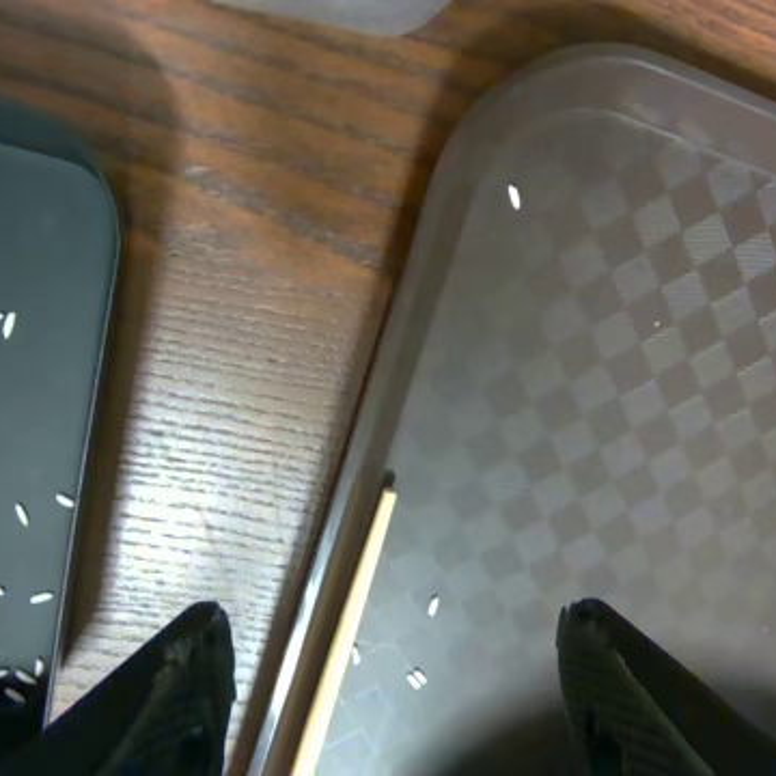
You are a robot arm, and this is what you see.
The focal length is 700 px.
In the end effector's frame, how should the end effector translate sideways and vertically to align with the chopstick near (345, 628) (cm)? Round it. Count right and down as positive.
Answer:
[-2, 10]
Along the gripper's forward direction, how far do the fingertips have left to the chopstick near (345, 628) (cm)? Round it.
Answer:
10
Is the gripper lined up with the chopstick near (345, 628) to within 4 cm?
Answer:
Nope.
